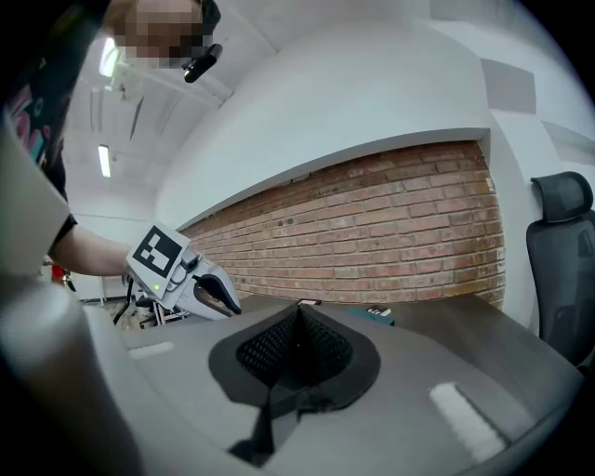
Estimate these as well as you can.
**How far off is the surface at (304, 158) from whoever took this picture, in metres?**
0.596 metres

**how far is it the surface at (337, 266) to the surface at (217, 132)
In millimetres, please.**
1610 millimetres

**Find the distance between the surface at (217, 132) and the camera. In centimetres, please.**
108.8 centimetres

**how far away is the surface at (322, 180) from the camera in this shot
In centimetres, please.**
69.5 centimetres

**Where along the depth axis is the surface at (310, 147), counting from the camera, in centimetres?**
58.0 centimetres

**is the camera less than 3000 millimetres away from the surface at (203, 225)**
yes

